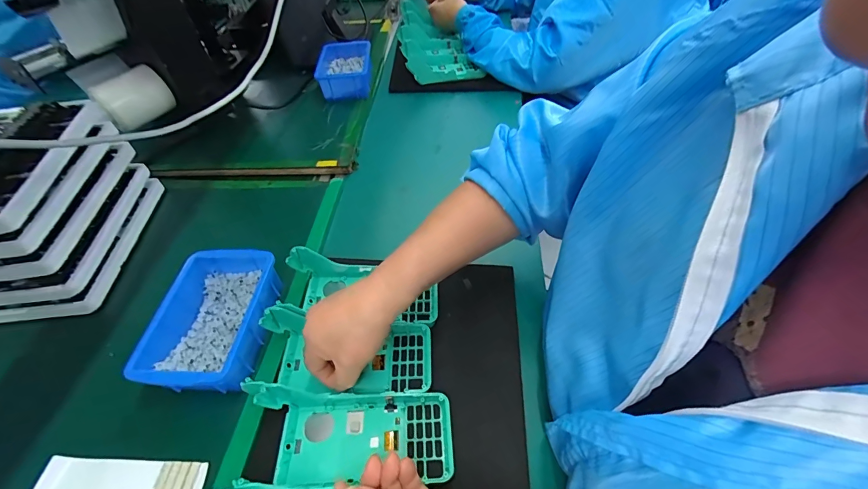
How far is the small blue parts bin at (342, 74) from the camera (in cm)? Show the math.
Edges: (344, 41), (344, 100)
Physical span ≈ 12.0 cm
Span in the image = 100 − 41 = 59 px
Focal length ≈ 380 px
Depth = focal length × physical span ÷ span in the image = 380 × 12.0 ÷ 59 = 77.3 cm
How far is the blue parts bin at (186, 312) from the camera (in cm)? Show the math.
Edges: (123, 375), (273, 254)
Physical span ≈ 20.4 cm
Span in the image = √((273 − 123)² + (375 − 254)²) = 193 px
Depth = focal length × physical span ÷ span in the image = 380 × 20.4 ÷ 193 = 40.2 cm
